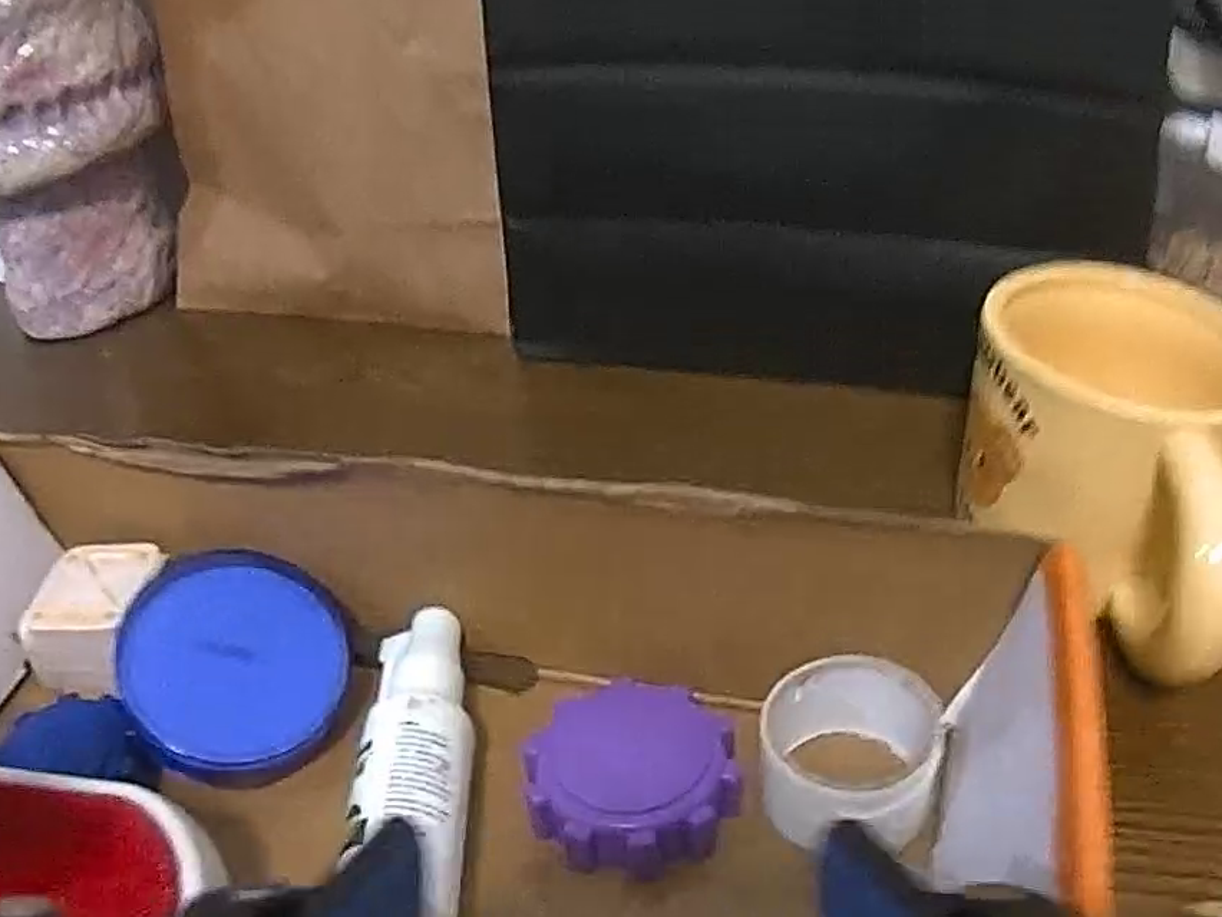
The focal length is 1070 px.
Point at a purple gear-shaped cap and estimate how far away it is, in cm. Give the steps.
Location: (630, 775)
Edges: (521, 779), (740, 779)
Size in the image = 740 - 521 = 219 px
Physical size ≈ 5.3 cm
Distance = focal length * physical size / size in the image = 1070 * 5.3 / 219 = 25.9 cm
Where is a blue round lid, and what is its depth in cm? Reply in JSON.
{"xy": [231, 663], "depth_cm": 27.7}
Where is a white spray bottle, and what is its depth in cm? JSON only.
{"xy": [422, 746], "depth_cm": 25.1}
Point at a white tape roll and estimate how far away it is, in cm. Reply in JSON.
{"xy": [852, 749], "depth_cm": 25.7}
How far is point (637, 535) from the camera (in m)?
0.259
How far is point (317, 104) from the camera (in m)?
0.439
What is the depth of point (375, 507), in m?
0.279
